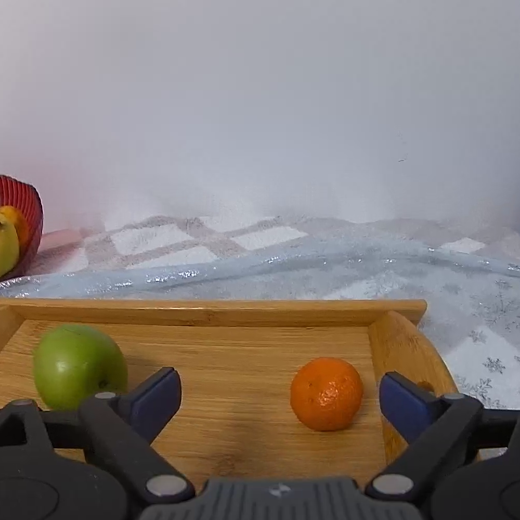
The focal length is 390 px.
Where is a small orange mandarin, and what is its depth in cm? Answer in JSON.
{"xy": [326, 394], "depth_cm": 19.0}
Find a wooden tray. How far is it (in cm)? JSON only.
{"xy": [208, 308], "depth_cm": 28.2}
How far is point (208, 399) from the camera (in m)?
0.23
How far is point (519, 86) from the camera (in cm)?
43.5
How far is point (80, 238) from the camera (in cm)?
51.6
